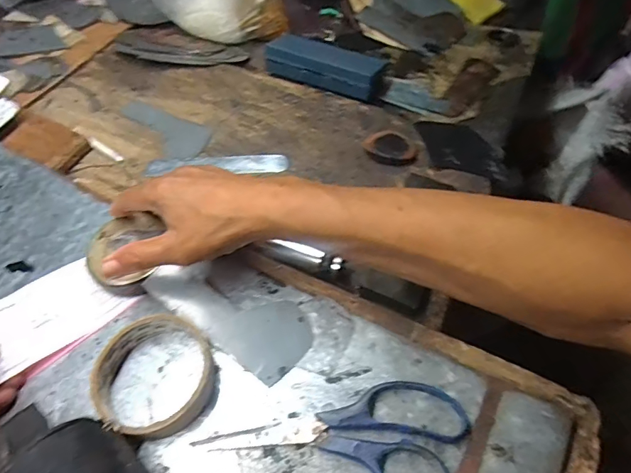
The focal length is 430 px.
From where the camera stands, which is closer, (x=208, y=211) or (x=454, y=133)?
(x=208, y=211)

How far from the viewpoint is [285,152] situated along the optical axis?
496mm

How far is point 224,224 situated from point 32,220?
9.75 inches

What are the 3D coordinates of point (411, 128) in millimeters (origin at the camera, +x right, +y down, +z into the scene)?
(112, -127, 515)

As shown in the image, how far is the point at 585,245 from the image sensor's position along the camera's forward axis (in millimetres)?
236

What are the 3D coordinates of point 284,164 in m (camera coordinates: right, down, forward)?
(-0.035, -0.081, 0.482)

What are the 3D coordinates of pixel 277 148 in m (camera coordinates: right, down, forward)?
(-0.045, -0.102, 0.499)

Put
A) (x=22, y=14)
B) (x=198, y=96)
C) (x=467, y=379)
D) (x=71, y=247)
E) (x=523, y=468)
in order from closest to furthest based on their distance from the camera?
1. (x=523, y=468)
2. (x=467, y=379)
3. (x=71, y=247)
4. (x=198, y=96)
5. (x=22, y=14)

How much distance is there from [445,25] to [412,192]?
0.508 meters

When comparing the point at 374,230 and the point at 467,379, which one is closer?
the point at 374,230

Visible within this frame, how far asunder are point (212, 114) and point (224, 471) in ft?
1.321

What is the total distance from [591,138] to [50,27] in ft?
2.839

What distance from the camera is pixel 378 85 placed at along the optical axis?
59.4 centimetres

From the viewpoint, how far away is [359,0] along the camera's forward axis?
66.9 cm

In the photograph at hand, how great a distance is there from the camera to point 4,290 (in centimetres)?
36.5

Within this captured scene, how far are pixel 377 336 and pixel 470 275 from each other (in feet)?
0.316

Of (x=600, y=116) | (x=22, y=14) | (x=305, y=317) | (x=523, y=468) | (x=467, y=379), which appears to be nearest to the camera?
(x=523, y=468)

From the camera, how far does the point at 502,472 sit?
27.4 cm

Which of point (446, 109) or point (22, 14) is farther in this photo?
point (22, 14)

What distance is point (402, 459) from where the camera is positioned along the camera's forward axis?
282 millimetres

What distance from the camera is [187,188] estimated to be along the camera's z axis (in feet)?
0.998

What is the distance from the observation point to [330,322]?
1.100 ft

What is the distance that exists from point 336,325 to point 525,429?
139 millimetres
